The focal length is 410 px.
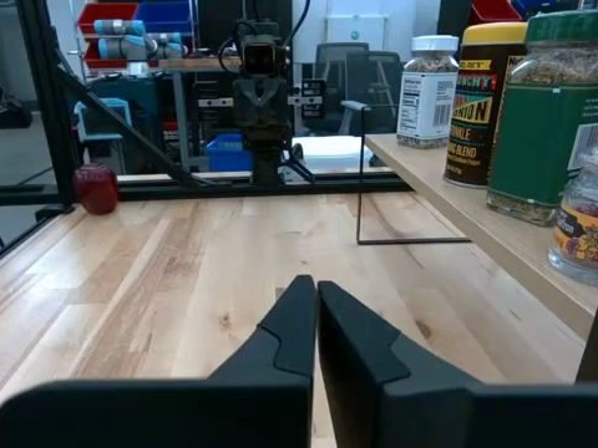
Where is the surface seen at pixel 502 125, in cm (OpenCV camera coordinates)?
(11.6, -5.7, 23.7)

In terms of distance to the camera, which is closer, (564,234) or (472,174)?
(564,234)

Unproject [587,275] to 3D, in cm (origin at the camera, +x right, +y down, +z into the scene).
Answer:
(11.8, 2.1, 17.1)

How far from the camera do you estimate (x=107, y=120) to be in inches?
26.55

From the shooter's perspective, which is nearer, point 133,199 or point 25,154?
point 133,199

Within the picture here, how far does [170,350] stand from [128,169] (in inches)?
103.17

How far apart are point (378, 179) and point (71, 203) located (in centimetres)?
57.5

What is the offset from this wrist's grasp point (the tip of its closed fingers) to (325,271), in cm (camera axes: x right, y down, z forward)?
(2.6, 3.8, 37.5)

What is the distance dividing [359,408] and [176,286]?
414mm

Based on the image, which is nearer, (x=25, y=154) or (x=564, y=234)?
(x=564, y=234)

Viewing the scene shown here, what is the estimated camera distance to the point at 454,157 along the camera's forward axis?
30.6cm

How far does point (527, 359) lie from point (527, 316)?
0.225 feet

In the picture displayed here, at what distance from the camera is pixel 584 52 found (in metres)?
0.20

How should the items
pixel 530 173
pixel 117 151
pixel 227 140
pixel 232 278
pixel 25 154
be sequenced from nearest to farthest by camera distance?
pixel 530 173
pixel 232 278
pixel 227 140
pixel 117 151
pixel 25 154

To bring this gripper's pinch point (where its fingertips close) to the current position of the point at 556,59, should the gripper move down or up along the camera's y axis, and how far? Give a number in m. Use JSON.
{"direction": "up", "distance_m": 0.102}

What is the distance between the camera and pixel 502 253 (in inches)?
8.15

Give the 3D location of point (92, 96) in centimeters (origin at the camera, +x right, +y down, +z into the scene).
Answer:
(-35.1, -21.7, 66.6)

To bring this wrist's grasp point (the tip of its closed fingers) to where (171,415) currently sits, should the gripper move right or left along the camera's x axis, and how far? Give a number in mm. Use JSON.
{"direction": "left", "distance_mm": 16}

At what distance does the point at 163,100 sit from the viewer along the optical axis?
260.9 centimetres

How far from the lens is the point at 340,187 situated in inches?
30.09

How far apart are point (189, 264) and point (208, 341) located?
161mm

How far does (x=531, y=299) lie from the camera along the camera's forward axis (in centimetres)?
43.0

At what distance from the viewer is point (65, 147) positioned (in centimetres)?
68.1

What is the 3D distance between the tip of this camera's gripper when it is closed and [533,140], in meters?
0.18

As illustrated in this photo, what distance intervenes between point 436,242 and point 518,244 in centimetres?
36.4

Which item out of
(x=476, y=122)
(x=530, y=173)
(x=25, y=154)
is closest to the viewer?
(x=530, y=173)

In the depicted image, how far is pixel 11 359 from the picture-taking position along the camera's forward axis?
337mm
